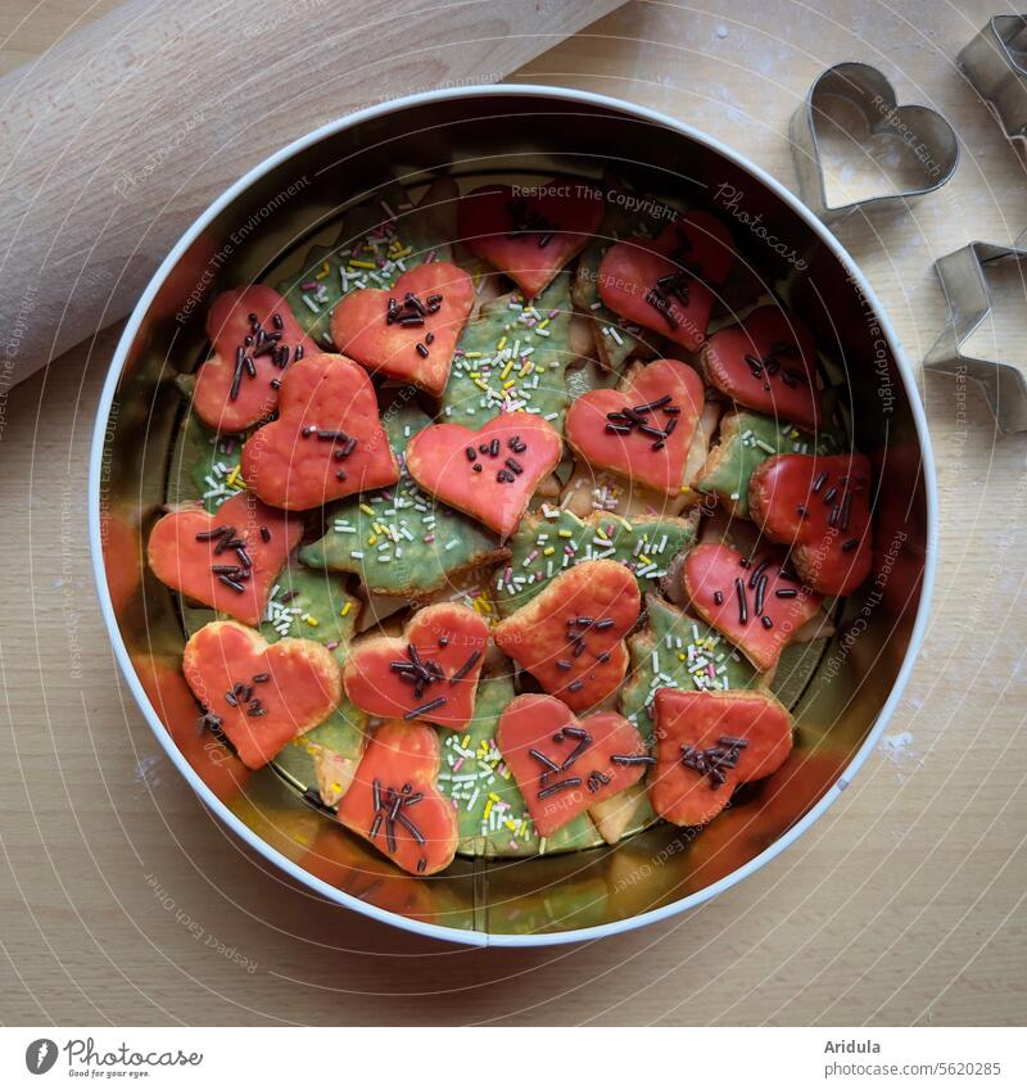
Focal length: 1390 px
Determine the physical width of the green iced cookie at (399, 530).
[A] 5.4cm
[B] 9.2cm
A
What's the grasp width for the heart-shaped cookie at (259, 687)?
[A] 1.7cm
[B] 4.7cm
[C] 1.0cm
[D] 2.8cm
B
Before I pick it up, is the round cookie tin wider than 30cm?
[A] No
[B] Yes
A
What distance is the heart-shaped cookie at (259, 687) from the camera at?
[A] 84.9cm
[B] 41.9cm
B
